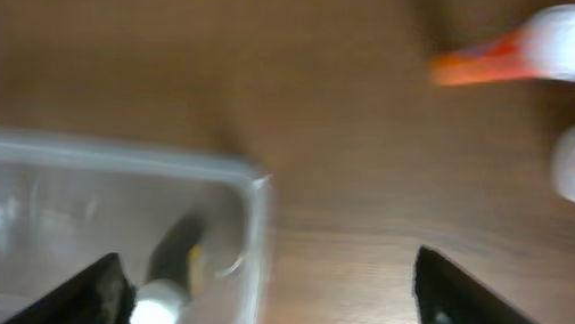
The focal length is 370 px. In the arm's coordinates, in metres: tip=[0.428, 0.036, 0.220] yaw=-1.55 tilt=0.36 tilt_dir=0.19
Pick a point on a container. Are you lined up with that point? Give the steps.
Container: at (22, 202)
Spot straight below the gripper: (272, 158)
Offset right in the picture ≈ -0.234 m
Offset up in the picture ≈ -0.046 m
Picture right, in the arm's axes = (cos(yaw), sin(yaw)) = (cos(-1.55), sin(-1.55)) = (0.021, -1.000)
Picture up, in the arm's axes = (-sin(yaw), cos(yaw)) = (1.000, 0.021)
Move = offset right × picture right + offset up × picture up = -0.234 × (0.021, -1.000) + (-0.046) × (1.000, 0.021) = (-0.051, 0.233) m
New position = tip + move = (0.428, 0.036) + (-0.051, 0.233) = (0.377, 0.269) m
Distance to move = √((-0.051)² + 0.233²) = 0.239 m
Lined up (within 0.02 m)? 0.239 ≥ 0.02, so no
